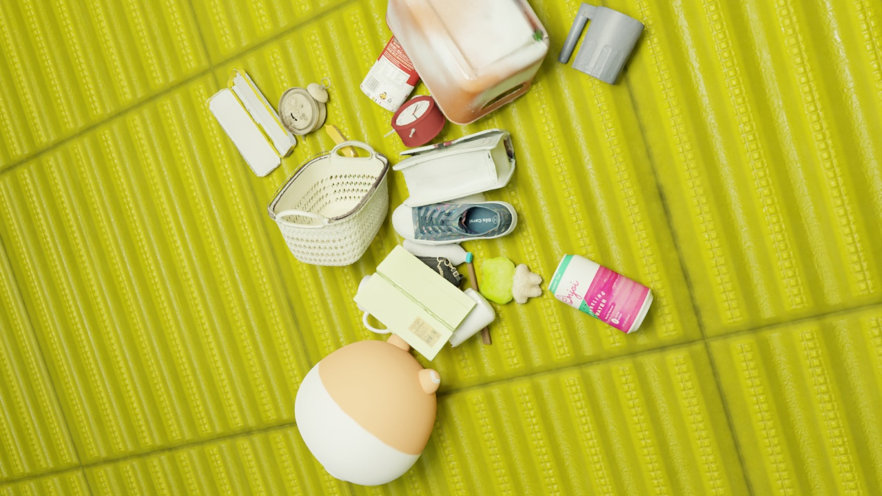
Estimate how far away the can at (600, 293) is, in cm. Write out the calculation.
Edges: (555, 270), (646, 314)
Actual span: about 17.7 cm
Span in pixels = sqrt((646 - 555)^2 + (314 - 270)^2) = 101 px
Focal length: about 630 px
Distance from the camera = focal length * actual span / span in pixels = 630 * 17.7 / 101 = 110.4 cm
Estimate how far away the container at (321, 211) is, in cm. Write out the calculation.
Edges: (346, 140), (345, 265)
Actual span: about 23.4 cm
Span in pixels = sqrt((346 - 345)^2 + (265 - 140)^2) = 125 px
Distance from the camera = focal length * actual span / span in pixels = 630 * 23.4 / 125 = 117.9 cm
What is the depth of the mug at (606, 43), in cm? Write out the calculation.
Edges: (616, 10), (587, 74)
Actual span: about 11.7 cm
Span in pixels = sqrt((616 - 587)^2 + (74 - 10)^2) = 70 px
Distance from the camera = focal length * actual span / span in pixels = 630 * 11.7 / 70 = 105.3 cm
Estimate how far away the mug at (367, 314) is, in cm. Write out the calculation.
Edges: (364, 275), (384, 334)
Actual span: about 12.5 cm
Span in pixels = sqrt((384 - 364)^2 + (334 - 275)^2) = 62 px
Distance from the camera = focal length * actual span / span in pixels = 630 * 12.5 / 62 = 127.0 cm
